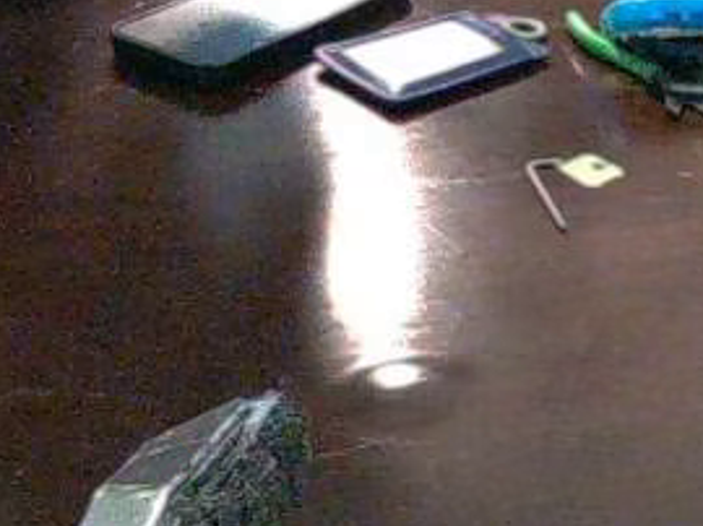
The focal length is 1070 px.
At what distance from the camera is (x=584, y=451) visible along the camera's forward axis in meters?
0.316

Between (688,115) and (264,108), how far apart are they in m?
0.206

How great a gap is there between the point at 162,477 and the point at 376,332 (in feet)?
0.920

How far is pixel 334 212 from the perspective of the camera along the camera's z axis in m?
0.437

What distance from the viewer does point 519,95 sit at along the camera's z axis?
0.527 metres

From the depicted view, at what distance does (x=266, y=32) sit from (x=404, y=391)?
0.917ft

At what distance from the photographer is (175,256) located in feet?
1.353

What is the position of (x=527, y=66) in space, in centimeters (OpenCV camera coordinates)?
(9.3, -10.3, 55.1)

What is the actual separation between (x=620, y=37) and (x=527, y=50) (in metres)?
0.050

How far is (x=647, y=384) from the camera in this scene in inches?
13.44

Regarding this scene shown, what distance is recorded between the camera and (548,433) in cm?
32.3

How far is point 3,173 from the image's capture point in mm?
468

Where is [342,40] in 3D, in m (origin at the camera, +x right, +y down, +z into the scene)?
(-0.003, -0.122, 0.588)

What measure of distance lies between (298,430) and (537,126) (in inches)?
16.07

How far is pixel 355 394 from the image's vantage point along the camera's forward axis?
34.1cm

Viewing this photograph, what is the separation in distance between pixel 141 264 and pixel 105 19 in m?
0.257

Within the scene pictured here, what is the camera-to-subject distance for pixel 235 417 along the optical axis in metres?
0.103

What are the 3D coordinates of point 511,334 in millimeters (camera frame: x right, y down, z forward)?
(57, 25, 366)
